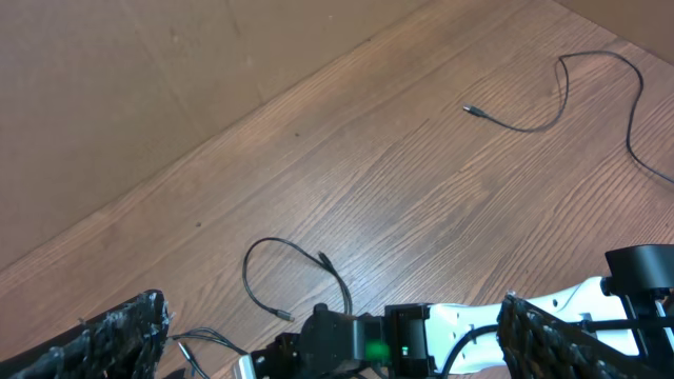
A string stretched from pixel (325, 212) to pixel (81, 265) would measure 438 millimetres.
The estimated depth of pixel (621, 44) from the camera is 784 millimetres.
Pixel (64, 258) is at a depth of 600 millimetres.
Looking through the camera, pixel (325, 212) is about 621 millimetres away.
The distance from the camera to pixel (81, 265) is 593 millimetres.
